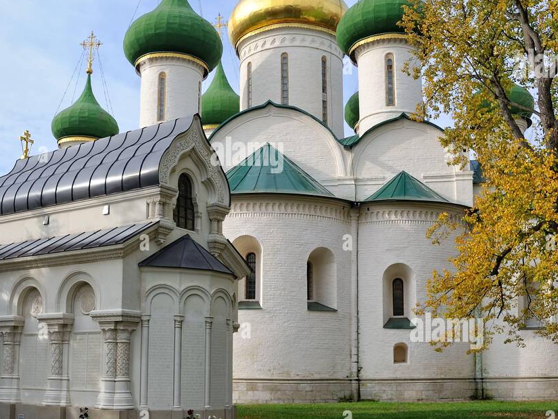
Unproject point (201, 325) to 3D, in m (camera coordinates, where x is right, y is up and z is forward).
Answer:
(-1.28, -1.91, 12.70)

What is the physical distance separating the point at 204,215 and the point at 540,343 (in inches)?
512

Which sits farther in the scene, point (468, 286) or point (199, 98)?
point (199, 98)

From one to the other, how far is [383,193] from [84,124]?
559 inches

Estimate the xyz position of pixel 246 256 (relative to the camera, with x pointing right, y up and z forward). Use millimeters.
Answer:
(-932, -1330, 21920)

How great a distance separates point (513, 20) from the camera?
596 inches

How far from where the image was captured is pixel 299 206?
2164 cm

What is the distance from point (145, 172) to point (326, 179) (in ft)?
37.0

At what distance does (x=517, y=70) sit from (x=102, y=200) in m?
8.43

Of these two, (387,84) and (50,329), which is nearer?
(50,329)

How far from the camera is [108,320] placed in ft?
39.5

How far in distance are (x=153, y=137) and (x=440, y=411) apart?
27.9 feet

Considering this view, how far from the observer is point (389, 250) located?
22.4 m

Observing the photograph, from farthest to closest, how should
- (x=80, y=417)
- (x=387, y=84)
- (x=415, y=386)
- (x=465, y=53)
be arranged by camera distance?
1. (x=387, y=84)
2. (x=415, y=386)
3. (x=465, y=53)
4. (x=80, y=417)

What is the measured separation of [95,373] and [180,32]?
17335mm

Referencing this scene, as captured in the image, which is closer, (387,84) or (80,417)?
(80,417)

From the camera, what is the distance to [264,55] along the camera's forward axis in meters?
27.1

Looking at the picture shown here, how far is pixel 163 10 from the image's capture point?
27.5 meters

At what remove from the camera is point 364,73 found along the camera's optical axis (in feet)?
85.9

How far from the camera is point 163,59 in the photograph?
27.6 metres

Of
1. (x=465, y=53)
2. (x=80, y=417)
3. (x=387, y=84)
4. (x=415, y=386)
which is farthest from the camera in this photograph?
(x=387, y=84)

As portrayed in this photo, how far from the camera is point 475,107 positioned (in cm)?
1478

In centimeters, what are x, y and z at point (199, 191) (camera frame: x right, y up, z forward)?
(-147, 34, 1419)
